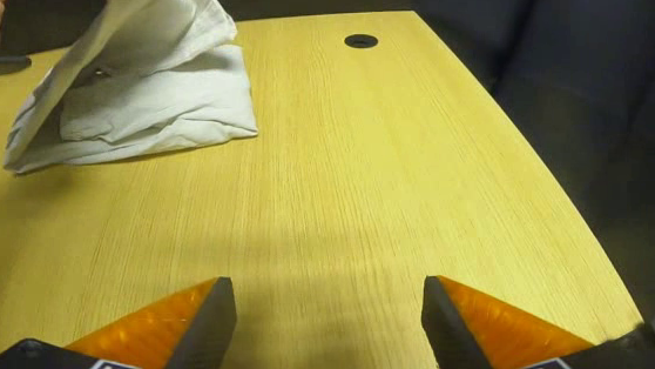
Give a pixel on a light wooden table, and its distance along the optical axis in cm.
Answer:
[326, 186], 33.9 cm

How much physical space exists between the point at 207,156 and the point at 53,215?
0.184 metres

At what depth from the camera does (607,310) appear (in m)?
0.219

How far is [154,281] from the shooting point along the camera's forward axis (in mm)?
268

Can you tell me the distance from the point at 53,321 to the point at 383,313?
262mm

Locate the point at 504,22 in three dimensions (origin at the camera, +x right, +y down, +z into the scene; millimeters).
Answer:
(355, -348, 620)

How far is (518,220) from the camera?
11.62 inches

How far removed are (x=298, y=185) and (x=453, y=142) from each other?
0.167m

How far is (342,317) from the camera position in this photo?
24.8cm

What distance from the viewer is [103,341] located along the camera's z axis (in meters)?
0.095

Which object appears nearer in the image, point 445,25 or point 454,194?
point 454,194

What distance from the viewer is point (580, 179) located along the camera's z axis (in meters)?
0.642

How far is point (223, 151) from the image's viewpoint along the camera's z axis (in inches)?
15.03

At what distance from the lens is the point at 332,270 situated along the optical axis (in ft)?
0.906

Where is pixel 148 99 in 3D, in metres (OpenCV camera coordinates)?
(-0.210, -0.105, 0.392)

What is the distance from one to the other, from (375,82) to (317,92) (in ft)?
0.254

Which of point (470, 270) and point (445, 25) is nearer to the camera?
point (470, 270)

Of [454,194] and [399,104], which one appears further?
[399,104]
